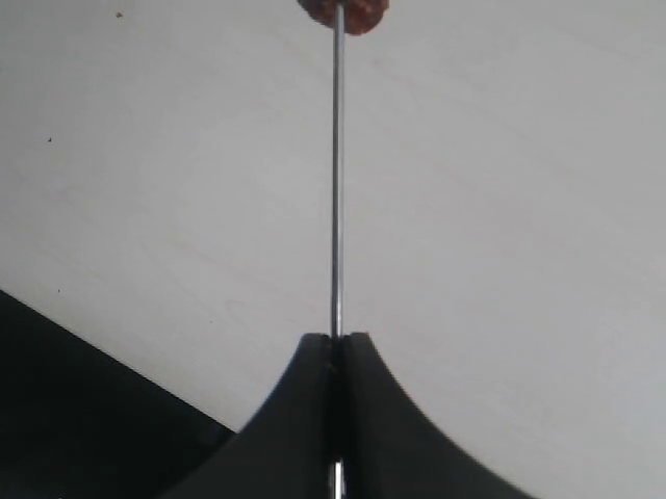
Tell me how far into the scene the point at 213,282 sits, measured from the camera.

27.8 cm

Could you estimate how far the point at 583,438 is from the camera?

25.7 cm

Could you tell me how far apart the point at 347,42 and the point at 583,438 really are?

23.1 cm

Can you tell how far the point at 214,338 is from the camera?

28.0 cm

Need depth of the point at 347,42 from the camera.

26.3 cm

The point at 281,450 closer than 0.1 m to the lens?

yes

